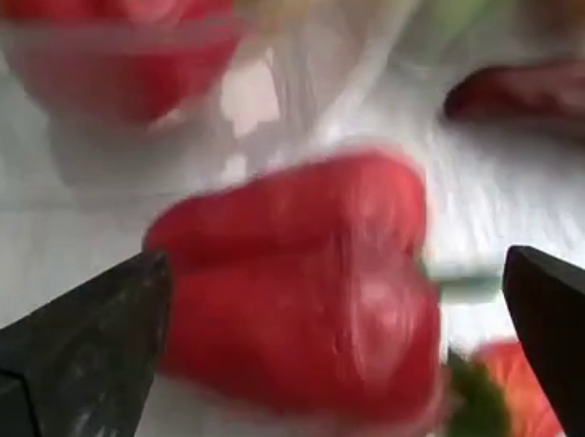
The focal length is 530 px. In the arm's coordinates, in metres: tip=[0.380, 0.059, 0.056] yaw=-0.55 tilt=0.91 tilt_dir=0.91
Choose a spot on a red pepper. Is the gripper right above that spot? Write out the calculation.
Red pepper: at (308, 292)
Spot straight below the gripper: (334, 274)
Offset right in the picture ≈ -0.005 m
Offset up in the picture ≈ -0.003 m
Picture right, in the arm's axes = (cos(yaw), sin(yaw)) = (cos(-0.55), sin(-0.55)) = (0.853, -0.523)
Picture up, in the arm's axes = (-sin(yaw), cos(yaw)) = (0.523, 0.853)
Move = offset right * picture right + offset up * picture up = -0.005 * (0.853, -0.523) + (-0.003) * (0.523, 0.853) = (-0.006, 0.000) m
New position = tip + move = (0.380, 0.059) + (-0.006, 0.000) = (0.374, 0.059) m
Distance to move = sqrt((-0.006)^2 + 0.000^2) = 0.006 m
Lined up (within 0.02 m)? 0.006 < 0.02, so yes
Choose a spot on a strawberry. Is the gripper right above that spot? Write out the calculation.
Strawberry: at (503, 398)
Spot straight below the gripper: (334, 274)
Offset right in the picture ≈ 0.053 m
Offset up in the picture ≈ -0.018 m
Picture right, in the arm's axes = (cos(yaw), sin(yaw)) = (cos(-0.55), sin(-0.55)) = (0.853, -0.523)
Picture up, in the arm's axes = (-sin(yaw), cos(yaw)) = (0.523, 0.853)
Move = offset right * picture right + offset up * picture up = 0.053 * (0.853, -0.523) + (-0.018) * (0.523, 0.853) = (0.036, -0.043) m
New position = tip + move = (0.380, 0.059) + (0.036, -0.043) = (0.416, 0.016) m
Distance to move = sqrt(0.036^2 + (-0.043)^2) = 0.056 m
Lined up (within 0.02 m)? 0.056 >= 0.02, so no
